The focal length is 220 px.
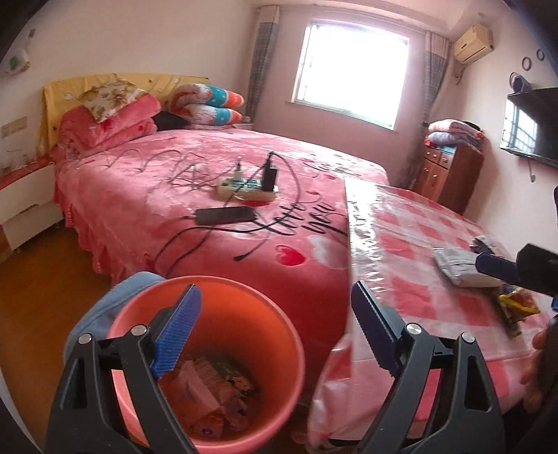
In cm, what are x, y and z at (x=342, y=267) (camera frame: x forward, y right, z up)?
(36.3, 11.9, -6.9)

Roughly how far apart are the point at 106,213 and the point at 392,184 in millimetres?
2873

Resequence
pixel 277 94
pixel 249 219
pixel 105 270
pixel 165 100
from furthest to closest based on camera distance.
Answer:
pixel 277 94
pixel 165 100
pixel 105 270
pixel 249 219

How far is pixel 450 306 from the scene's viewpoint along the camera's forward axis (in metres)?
0.18

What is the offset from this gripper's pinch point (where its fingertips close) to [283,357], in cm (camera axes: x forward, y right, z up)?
(8.7, 0.9, -11.7)

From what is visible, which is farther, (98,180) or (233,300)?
(98,180)

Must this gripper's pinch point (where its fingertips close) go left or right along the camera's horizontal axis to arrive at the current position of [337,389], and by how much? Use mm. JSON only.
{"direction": "right", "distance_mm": 50}

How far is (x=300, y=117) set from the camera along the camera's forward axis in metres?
2.61

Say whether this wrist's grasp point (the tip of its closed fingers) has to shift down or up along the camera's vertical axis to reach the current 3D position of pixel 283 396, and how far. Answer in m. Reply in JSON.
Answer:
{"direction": "down", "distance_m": 0.137}

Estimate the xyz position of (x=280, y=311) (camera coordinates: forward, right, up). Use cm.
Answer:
(24.1, 0.6, -9.9)

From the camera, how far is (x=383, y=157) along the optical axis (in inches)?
93.63

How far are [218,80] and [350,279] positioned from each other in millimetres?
2887

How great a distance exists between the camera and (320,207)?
588 mm

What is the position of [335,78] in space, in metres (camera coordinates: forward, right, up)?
(2.254, 0.800, 1.994)

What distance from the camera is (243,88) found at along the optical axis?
259.7 cm

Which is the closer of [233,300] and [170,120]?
[233,300]

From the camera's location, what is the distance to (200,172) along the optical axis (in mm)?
710

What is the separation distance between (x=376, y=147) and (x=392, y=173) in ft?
1.27

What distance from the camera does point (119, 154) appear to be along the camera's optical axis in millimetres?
821

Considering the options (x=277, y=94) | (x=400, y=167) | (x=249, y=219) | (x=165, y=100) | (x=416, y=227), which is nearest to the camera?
(x=416, y=227)

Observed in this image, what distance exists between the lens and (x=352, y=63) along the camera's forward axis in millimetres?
2046

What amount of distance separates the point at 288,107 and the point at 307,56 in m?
0.84

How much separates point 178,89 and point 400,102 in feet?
8.22

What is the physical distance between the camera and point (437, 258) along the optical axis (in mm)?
250

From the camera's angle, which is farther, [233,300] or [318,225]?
[318,225]

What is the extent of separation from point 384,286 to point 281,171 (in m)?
0.71

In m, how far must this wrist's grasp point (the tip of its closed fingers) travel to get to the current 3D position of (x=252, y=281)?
0.20
